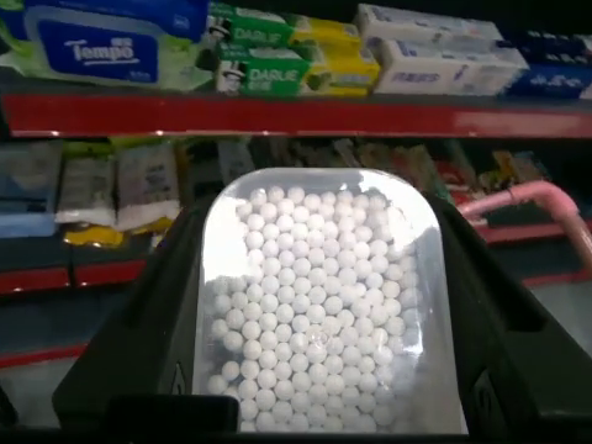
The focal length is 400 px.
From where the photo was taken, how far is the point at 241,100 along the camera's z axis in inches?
17.54

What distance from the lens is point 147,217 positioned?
74.8cm

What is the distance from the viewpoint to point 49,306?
1.034m

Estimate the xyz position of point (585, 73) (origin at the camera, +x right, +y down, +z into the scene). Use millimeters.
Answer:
(426, -220, 606)

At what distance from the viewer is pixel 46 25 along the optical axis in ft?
1.084

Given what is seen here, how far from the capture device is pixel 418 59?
0.487 metres

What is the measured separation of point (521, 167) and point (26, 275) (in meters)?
1.215

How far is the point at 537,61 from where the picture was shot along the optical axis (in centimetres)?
57.1

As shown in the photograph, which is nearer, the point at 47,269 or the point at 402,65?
the point at 402,65

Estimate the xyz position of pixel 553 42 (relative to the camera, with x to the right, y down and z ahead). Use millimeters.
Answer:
(381, -267, 608)

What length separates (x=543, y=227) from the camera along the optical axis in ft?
3.539

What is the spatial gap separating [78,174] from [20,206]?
0.382 ft

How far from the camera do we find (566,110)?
0.622 metres

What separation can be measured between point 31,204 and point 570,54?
91.5 centimetres

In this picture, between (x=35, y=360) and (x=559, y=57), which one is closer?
(x=559, y=57)

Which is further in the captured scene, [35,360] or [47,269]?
[35,360]

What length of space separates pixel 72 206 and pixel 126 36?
1.572 ft

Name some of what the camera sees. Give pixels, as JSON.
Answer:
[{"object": "pink cart", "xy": [581, 247]}]
